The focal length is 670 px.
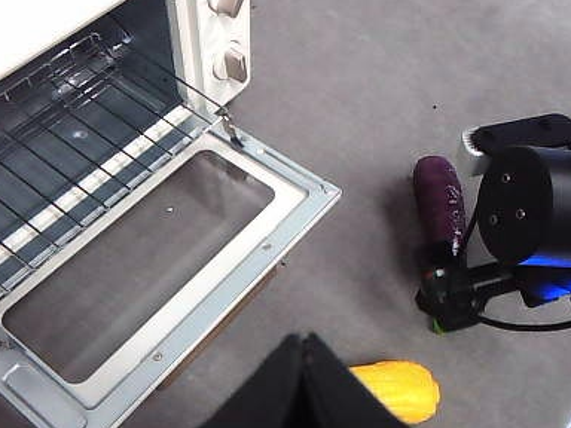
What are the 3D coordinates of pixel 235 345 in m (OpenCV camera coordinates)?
(-0.039, 0.104, 0.532)

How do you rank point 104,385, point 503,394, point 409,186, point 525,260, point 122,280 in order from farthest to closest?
1. point 409,186
2. point 122,280
3. point 503,394
4. point 104,385
5. point 525,260

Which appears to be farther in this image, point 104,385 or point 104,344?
point 104,344

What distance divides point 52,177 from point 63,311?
12.0 centimetres

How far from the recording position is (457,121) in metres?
0.681

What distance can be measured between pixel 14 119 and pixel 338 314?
342 millimetres

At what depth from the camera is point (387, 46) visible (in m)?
0.744

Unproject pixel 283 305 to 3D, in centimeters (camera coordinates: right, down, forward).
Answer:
(-0.2, 7.5, 55.3)

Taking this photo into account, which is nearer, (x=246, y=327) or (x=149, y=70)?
(x=246, y=327)

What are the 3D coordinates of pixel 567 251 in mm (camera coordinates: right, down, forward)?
(142, 19, 338)

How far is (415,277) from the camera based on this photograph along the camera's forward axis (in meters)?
0.573

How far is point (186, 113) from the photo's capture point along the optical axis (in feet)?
2.015

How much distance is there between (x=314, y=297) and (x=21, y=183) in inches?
10.60

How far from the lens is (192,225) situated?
23.49 inches

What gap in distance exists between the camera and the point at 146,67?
0.633 meters

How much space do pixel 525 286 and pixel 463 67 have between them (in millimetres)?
348

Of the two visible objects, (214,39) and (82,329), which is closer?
(82,329)

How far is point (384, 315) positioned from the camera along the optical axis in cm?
55.0

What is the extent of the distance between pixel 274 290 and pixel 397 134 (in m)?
0.216

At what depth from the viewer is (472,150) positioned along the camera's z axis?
0.389 metres

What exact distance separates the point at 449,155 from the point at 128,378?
0.369m

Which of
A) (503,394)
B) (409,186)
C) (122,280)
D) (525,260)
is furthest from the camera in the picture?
(409,186)

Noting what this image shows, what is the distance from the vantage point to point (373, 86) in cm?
70.7
